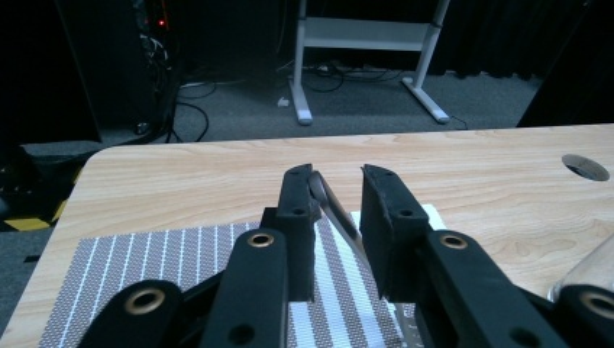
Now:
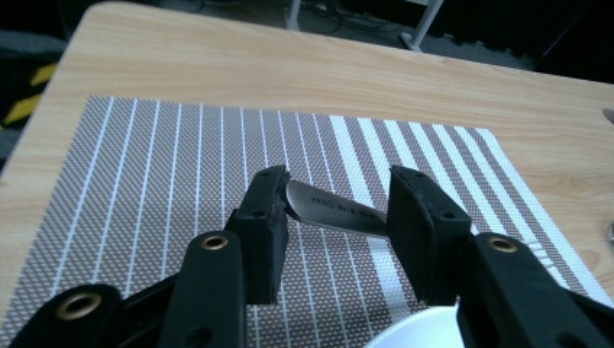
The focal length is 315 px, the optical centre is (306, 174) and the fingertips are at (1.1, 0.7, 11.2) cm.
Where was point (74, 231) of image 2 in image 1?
out of view
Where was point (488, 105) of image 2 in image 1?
[436, 176]
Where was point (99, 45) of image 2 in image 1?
[92, 190]
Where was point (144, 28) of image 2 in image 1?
[128, 166]
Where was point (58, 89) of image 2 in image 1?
[58, 237]
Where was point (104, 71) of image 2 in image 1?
[94, 214]
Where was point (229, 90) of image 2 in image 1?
[192, 211]
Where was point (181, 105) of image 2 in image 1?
[151, 233]
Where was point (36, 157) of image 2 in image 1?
[35, 302]
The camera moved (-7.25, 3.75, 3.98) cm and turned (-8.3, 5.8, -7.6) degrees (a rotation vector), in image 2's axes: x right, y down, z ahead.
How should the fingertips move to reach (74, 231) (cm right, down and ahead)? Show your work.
Match in image 1: out of view, so can't triangulate
Estimated depth ~ 13.6 cm
Right of the camera ~ -10.2 cm
Down from the camera ~ 2.5 cm
From the fingertips = (right, down, depth) - fingertips = (-10.2, 2.5, 13.6) - (1.1, 0.7, 11.2) = (-11.3, 1.8, 2.4) cm
Between the fingers? no
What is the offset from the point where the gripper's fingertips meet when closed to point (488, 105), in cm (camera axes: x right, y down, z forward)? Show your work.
Match in image 1: (436, 176)
Lens distortion: small
With the camera's turn undone = (436, 176) rotated by (8.3, -5.8, 7.6) degrees = (402, 146)
Disparity in x = 402 - 488 = -86 px
Pixels from centre = 402 - 306 = 96 px
Depth = (focal length * move right - pixels from centre * move ahead) / disparity = (315 * (-7.25) - 96 * 3.98) / (-86) = (-2283.75 - 382.08) / (-86) = -2665.83 / (-86) = 31.0 cm
Right of the camera ~ 18.1 cm
Down from the camera ~ -6.9 cm
From the fingertips = (right, down, depth) - fingertips = (18.1, -6.9, 31.0) - (1.1, 0.7, 11.2) = (17.0, -7.6, 19.8) cm
Between the fingers? no
